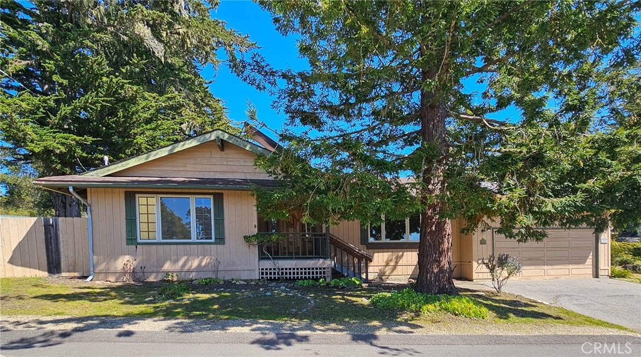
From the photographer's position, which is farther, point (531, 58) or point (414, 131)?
point (414, 131)

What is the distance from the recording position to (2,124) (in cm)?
1099

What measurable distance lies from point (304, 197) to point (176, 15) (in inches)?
570

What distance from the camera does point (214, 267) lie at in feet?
29.7

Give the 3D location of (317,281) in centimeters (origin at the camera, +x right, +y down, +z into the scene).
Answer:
(-9, 314, 936)

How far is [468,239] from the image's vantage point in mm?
10742

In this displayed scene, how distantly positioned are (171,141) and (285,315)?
1288 cm

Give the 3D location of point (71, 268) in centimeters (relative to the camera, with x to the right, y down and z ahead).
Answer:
(-740, 267, 912)

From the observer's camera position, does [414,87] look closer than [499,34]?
No

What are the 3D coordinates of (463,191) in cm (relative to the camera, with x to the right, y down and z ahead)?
(261, 23, 561)

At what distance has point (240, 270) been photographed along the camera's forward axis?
30.2 ft

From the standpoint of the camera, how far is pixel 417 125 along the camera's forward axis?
8414mm

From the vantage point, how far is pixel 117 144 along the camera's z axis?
14.0 metres

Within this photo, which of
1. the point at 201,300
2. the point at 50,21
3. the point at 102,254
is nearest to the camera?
the point at 201,300

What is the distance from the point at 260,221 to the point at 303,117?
14.5 feet

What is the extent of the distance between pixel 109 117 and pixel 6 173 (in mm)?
22714

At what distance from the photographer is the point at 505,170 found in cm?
562

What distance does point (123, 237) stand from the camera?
8.69 metres

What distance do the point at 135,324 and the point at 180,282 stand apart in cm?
350

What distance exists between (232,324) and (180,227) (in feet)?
15.6

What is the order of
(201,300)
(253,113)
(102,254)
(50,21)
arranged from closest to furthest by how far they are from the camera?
(253,113)
(201,300)
(102,254)
(50,21)

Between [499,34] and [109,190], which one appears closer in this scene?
[499,34]

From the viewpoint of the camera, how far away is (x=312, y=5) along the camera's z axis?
17.1 feet
